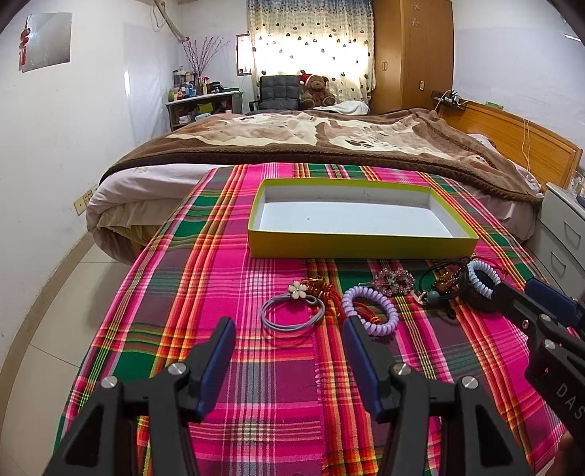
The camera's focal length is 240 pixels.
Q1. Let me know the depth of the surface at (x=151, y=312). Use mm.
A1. Roughly 190 mm from the viewpoint.

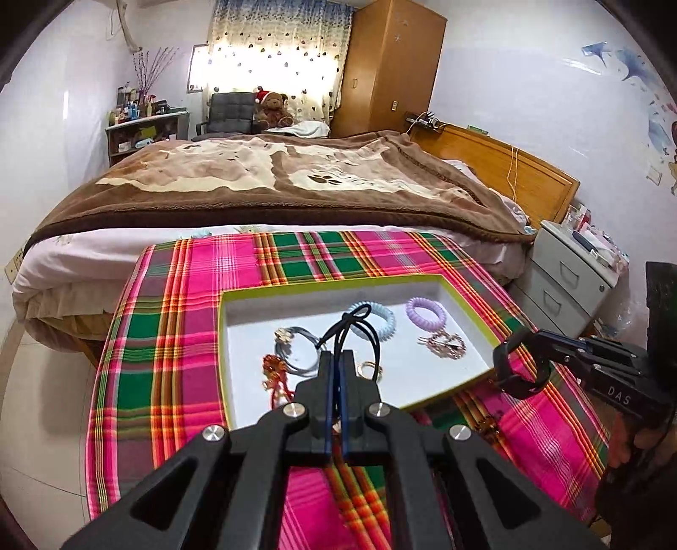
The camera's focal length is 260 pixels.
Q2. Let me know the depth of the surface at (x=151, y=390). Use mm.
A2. Roughly 174 mm from the viewpoint.

